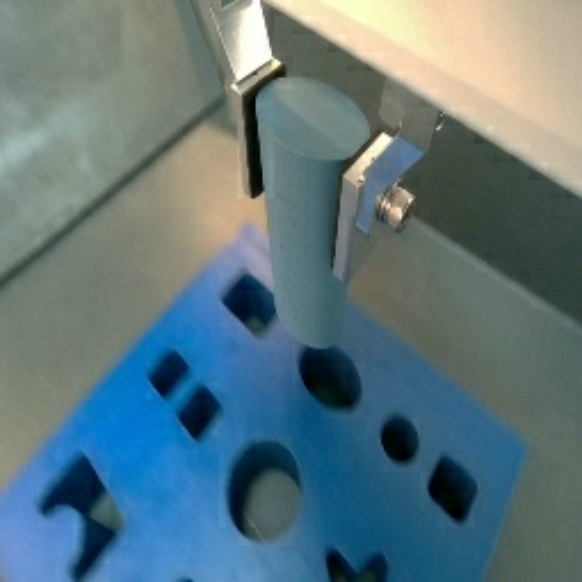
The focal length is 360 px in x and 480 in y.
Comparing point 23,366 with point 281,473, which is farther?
point 23,366

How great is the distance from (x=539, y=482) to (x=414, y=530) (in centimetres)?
11.4

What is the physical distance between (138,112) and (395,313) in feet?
1.126

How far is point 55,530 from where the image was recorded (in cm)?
19.7

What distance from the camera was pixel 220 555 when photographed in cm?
18.7

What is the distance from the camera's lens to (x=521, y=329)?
0.294 metres

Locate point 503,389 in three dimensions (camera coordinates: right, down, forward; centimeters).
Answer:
(16.1, 5.6, 27.1)

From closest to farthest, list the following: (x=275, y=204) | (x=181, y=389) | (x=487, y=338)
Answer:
(x=275, y=204)
(x=181, y=389)
(x=487, y=338)

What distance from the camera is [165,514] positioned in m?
0.198

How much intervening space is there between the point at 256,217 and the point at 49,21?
281 mm

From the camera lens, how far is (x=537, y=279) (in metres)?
0.298

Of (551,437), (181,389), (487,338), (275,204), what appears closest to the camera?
(275,204)

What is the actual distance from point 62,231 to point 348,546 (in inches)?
14.49

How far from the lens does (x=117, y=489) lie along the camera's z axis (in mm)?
205

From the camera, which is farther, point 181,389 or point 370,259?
point 370,259

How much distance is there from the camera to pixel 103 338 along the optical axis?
31.3 cm

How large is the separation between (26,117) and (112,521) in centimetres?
32.4

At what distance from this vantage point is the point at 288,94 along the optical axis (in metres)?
0.125

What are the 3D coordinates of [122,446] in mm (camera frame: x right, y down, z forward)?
(-104, 72, 217)

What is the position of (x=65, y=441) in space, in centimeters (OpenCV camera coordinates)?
(-14.2, 7.1, 22.0)

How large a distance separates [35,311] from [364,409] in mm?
311

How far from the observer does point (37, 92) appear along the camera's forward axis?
1.221ft
